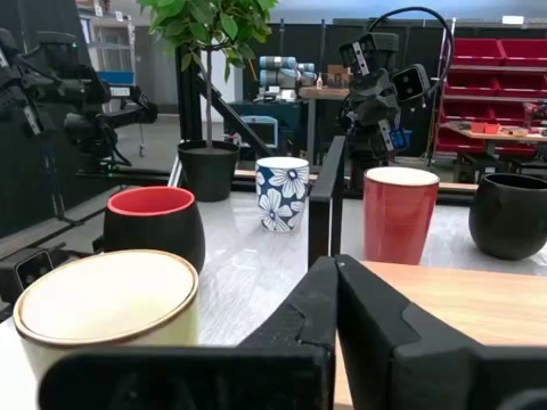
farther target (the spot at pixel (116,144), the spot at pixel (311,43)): the spot at pixel (311,43)
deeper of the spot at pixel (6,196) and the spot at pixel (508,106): the spot at pixel (508,106)
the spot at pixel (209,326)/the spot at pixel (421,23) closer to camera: the spot at pixel (209,326)
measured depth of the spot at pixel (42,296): 0.2 meters
